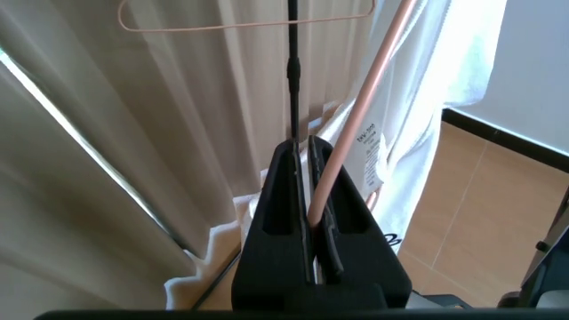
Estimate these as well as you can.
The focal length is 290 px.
Query: Give the depth of the point at [104, 73] relative to the camera. Use centimetres. Just the number.
Result: 52.6
Query: I need to know if the point at [72, 202] is closer than 34 centimetres to the camera.
Result: No
Query: Is the point at [54, 189] in front of the point at [209, 184], as seen from the camera?
Result: Yes
Query: Is it more than 60 centimetres from the camera to the point at [442, 187]?
Result: Yes
Query: Figure out whether the point at [486, 178] or the point at [79, 213] is nearer the camera.
Result: point at [79, 213]
